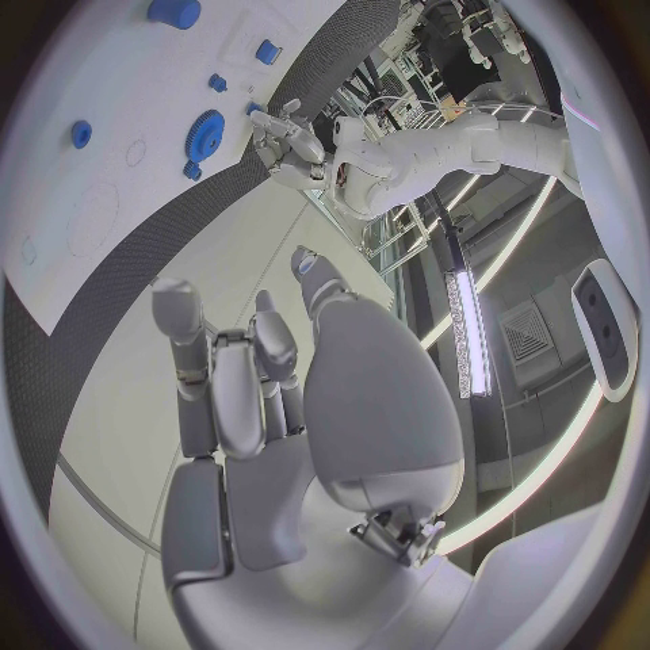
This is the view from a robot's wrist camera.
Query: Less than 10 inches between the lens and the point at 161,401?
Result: No
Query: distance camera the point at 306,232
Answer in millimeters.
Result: About 1244 millimeters
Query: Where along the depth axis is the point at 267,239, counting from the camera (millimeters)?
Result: About 1156 millimeters
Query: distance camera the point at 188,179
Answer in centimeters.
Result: About 18.8 centimeters
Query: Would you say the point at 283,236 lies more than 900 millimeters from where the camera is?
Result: Yes
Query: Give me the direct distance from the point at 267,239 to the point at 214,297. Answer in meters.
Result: About 0.462 meters
